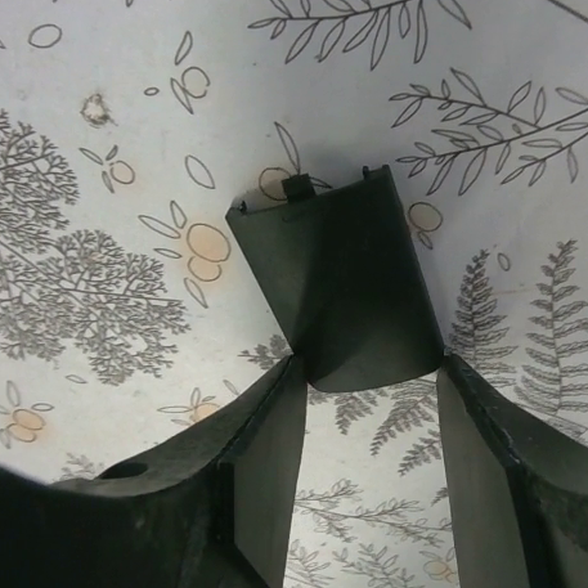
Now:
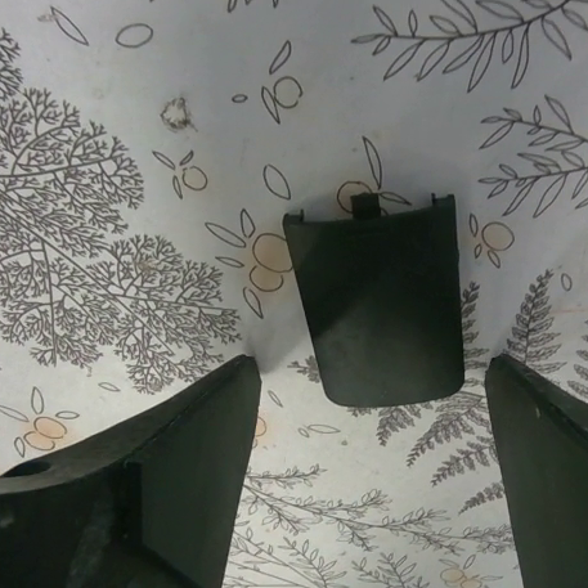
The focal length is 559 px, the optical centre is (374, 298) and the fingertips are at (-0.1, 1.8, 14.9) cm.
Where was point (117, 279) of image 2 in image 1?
[67, 274]
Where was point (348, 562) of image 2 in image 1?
[329, 553]
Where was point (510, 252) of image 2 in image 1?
[440, 233]
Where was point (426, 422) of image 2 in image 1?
[384, 410]
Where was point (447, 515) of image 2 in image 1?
[420, 505]
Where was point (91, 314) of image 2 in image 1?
[49, 309]
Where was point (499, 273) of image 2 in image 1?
[433, 254]
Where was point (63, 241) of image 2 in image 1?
[12, 238]
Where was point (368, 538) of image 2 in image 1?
[345, 529]
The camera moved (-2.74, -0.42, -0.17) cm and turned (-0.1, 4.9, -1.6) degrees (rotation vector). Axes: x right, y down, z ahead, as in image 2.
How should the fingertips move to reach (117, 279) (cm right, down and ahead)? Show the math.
In image 1: (67, 274)
Lens distortion: small
Without the rotation = (67, 274) rotated by (0.1, -4.9, 1.6) degrees = (2, 262)
Parallax in x = 2 - 117 = -115 px
Pixels from centre = 2 - 374 = -372 px
Depth = (focal length * move right - pixels from centre * move ahead) / parallax = (559 * (-2.74) - (-372) * (-0.17)) / (-115) = (-1531.66 - 63.24) / (-115) = -1594.9 / (-115) = 13.9 cm
Right of the camera = (x - centre x) * depth / focal length = (117 - 374) * 13.9 / 559 = -6.4 cm
Down from the camera = (y - centre y) * depth / focal length = (279 - 298) * 13.9 / 559 = -0.5 cm
Offset = (right, down, depth) - fingertips = (-6.4, -0.5, 13.9) - (-0.1, 1.8, 14.9) = (-6.3, -2.3, -1.0) cm
Between the fingers? no
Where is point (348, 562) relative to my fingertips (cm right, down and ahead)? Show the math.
In image 1: (329, 553)
Lens distortion: small
Without the rotation = (329, 553) rotated by (0.1, -4.9, 1.6) degrees = (273, 553)
Parallax in x = 273 - 348 = -75 px
Pixels from centre = 273 - 374 = -101 px
Depth = (focal length * move right - pixels from centre * move ahead) / parallax = (559 * (-2.74) - (-101) * (-0.17)) / (-75) = (-1531.66 - 17.17) / (-75) = -1548.83 / (-75) = 20.7 cm
Right of the camera = (x - centre x) * depth / focal length = (348 - 374) * 20.7 / 559 = -1.0 cm
Down from the camera = (y - centre y) * depth / focal length = (562 - 298) * 20.7 / 559 = 9.8 cm
Offset = (right, down, depth) - fingertips = (-1.0, 9.8, 20.7) - (-0.1, 1.8, 14.9) = (-0.9, 8.0, 5.8) cm
Between the fingers? no
